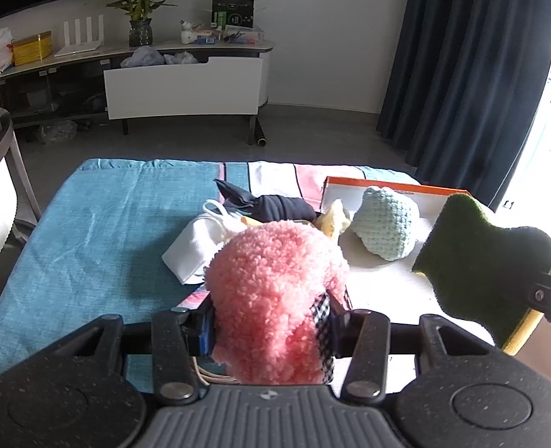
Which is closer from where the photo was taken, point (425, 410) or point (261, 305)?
point (425, 410)

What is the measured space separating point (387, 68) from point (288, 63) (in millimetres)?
550

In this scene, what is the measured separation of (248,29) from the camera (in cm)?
120.0

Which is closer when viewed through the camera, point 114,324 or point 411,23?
point 114,324

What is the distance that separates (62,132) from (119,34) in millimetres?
540

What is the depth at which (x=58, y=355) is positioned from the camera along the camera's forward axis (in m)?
0.063

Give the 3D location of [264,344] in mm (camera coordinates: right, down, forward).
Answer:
(-4, 40, 99)

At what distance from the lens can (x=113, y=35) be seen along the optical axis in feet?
3.755

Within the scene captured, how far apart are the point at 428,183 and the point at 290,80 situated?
2.806 ft

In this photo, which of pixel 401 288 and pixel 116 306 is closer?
pixel 116 306

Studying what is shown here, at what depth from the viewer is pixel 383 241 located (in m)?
0.316

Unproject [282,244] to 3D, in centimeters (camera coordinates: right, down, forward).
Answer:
(0.3, 0.8, 12.5)

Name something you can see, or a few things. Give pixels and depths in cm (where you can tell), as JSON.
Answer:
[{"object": "pale yellow scrap", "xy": [334, 221], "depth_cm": 29.8}, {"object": "pink fluffy toy", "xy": [277, 299], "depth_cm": 10.5}, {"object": "teal cloth", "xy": [103, 223], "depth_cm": 34.4}, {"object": "orange-rimmed box", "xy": [400, 188]}, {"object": "sponge", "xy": [488, 270], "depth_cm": 15.3}]

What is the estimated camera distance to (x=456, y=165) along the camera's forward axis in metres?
1.055

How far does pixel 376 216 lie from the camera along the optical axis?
314 millimetres

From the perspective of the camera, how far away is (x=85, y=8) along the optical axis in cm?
101.7

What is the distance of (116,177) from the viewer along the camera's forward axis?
1.367ft

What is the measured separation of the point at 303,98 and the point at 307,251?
1626mm
